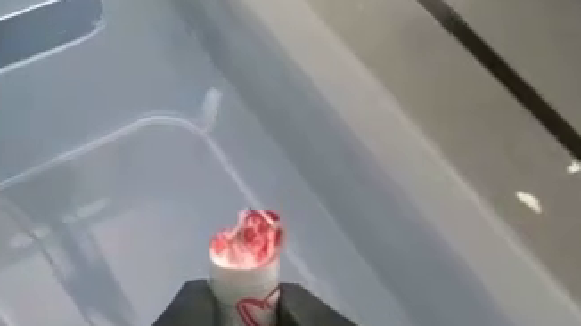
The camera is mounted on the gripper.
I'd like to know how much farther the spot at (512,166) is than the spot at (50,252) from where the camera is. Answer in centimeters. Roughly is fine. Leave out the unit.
128

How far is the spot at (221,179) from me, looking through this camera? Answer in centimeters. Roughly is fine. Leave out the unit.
22

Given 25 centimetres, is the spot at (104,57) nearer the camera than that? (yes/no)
yes

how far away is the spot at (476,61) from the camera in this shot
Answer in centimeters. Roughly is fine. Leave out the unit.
163

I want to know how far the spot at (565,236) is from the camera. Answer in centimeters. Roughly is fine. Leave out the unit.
140

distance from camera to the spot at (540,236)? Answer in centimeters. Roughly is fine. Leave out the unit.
138

